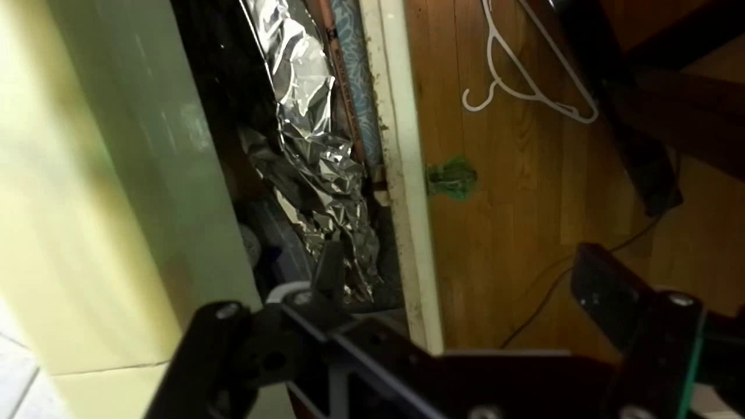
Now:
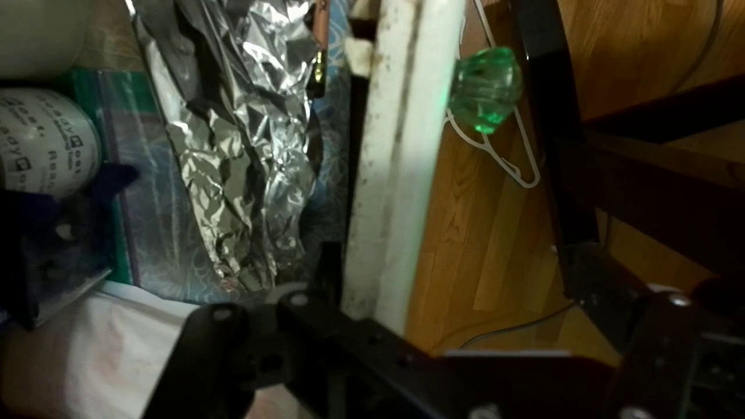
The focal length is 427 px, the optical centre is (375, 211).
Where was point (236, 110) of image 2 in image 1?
[326, 210]
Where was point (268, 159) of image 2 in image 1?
[350, 230]
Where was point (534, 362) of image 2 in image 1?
on the gripper
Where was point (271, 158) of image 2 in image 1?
[351, 229]
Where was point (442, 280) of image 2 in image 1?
[525, 226]
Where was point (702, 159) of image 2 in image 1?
[722, 93]
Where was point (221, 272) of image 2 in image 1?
[345, 297]
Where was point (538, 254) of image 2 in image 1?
[614, 181]
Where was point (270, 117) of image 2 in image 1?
[345, 207]
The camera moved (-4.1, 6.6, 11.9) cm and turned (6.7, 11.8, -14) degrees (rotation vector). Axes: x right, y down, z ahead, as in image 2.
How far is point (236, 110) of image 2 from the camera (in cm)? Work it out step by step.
In image 1: (326, 210)
Lens distortion: small
Without the rotation = (326, 210) rotated by (-6.7, -11.8, 14) degrees = (229, 237)
Parallax in y = 237 - 110 = 127 px
Pixels from centre = 237 - 211 = 26 px
Depth = (focal length · move down - pixels from centre · move ahead) / parallax = (427 · 6.6 - 26 · 11.9) / 127 = (2818.2 - 309.4) / 127 = 2508.8 / 127 = 19.8 cm
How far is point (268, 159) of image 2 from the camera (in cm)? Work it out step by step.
In image 1: (350, 230)
Lens distortion: small
Without the rotation = (350, 230) rotated by (-6.7, -11.8, 14) degrees = (249, 264)
Parallax in y = 264 - 159 = 105 px
Pixels from centre = 264 - 211 = 53 px
Depth = (focal length · move down - pixels from centre · move ahead) / parallax = (427 · 6.6 - 53 · 11.9) / 105 = (2818.2 - 630.7) / 105 = 2187.5 / 105 = 20.8 cm
